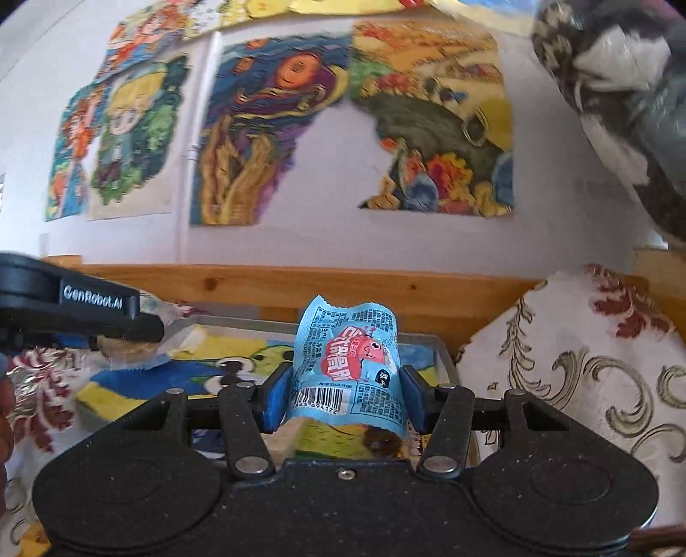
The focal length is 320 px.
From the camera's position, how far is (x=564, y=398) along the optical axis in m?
0.200

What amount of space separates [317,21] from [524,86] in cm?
39.4

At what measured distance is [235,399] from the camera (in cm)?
8.5

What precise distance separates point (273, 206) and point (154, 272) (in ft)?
0.729

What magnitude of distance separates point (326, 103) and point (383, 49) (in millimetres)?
148

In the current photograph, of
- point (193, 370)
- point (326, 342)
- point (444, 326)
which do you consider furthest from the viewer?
point (444, 326)

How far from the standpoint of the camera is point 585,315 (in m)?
0.231

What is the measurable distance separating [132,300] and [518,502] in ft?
0.530

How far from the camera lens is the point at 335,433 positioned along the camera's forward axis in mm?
235

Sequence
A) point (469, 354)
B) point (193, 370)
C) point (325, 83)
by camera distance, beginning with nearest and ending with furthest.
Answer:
point (469, 354) < point (193, 370) < point (325, 83)

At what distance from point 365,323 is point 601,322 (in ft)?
0.708

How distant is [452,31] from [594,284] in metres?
0.491

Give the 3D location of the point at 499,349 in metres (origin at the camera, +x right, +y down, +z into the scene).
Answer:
(0.152, 0.054, 0.292)

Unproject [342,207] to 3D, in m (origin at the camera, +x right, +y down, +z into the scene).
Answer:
(-0.008, -0.133, 0.475)

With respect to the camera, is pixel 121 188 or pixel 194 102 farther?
pixel 121 188

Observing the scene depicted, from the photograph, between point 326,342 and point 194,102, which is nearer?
point 326,342

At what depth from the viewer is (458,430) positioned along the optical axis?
0.070 meters

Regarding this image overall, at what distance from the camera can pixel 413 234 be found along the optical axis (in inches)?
18.40

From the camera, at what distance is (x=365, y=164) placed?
0.462m

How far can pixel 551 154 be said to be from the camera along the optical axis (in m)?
0.417

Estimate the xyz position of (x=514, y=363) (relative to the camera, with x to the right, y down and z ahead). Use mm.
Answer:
(157, 65, 266)

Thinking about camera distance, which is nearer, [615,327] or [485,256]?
[615,327]

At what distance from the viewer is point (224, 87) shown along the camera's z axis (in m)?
0.467
